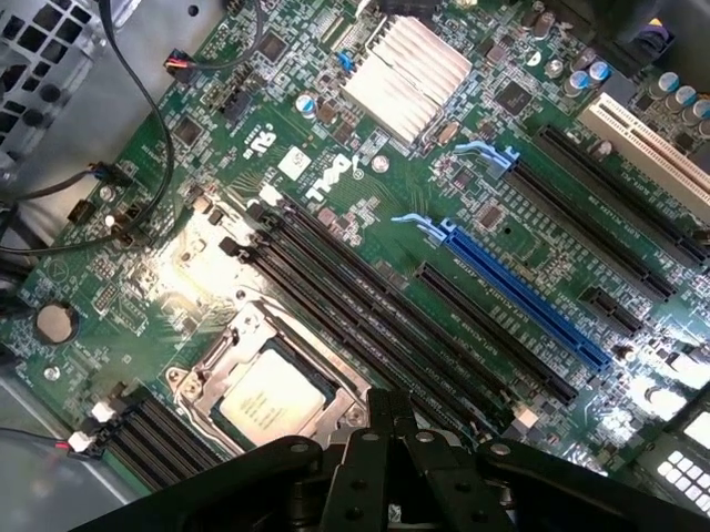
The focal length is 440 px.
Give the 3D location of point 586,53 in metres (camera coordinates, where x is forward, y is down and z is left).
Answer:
(0.183, -0.092, -0.098)

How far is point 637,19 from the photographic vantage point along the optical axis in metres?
0.134

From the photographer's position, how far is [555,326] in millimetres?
188

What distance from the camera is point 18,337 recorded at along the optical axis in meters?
0.231

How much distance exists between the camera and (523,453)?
0.098 m

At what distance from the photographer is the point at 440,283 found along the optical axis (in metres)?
0.192

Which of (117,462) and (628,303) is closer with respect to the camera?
(628,303)

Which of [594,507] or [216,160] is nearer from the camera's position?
[594,507]

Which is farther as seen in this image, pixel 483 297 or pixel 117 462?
pixel 117 462

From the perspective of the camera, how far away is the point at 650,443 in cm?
19.5

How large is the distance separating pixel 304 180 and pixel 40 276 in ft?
0.495

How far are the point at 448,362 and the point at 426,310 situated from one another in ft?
0.085

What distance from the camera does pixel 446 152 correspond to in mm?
200

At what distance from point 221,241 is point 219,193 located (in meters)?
0.031

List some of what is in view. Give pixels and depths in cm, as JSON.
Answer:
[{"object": "cpu", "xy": [270, 401], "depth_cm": 20.6}, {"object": "finned heatsink", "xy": [413, 72], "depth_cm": 19.0}, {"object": "green motherboard", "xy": [333, 177], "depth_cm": 20.7}]

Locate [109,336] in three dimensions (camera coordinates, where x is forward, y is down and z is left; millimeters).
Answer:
(224, 34, 127)

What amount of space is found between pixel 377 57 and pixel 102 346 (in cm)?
19.8

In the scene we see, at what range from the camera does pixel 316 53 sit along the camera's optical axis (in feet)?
0.673
